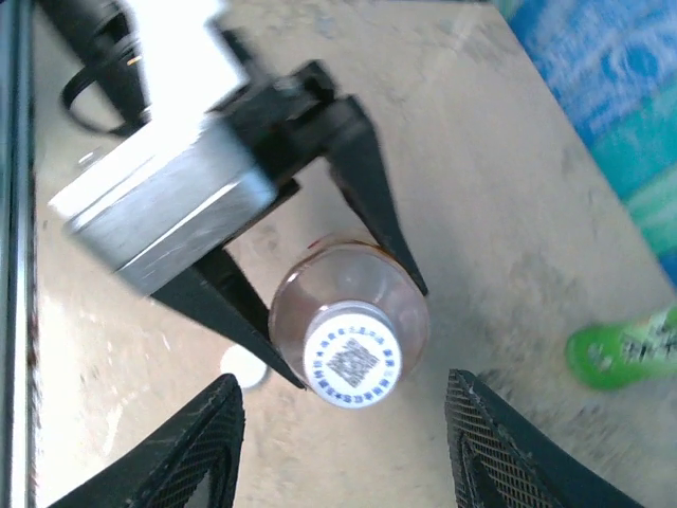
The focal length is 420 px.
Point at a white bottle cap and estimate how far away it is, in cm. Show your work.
Pixel: (351, 354)
Edges: (341, 313), (364, 406)
Span in the image = √((364 − 341)² + (406 − 313)²) = 96 px
Actual span ≈ 2.9 cm
Distance = focal length × actual span ÷ span in the image = 420 × 2.9 ÷ 96 = 12.7 cm
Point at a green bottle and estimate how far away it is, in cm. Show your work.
Pixel: (609, 357)
Edges: (619, 324), (632, 382)
Span in the image = √((632 − 619)² + (382 − 324)²) = 59 px
Actual span ≈ 5.5 cm
Distance = focal length × actual span ÷ span in the image = 420 × 5.5 ÷ 59 = 39.2 cm
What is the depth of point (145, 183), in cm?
8.6
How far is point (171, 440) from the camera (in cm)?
6.3
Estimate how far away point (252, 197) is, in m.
0.093
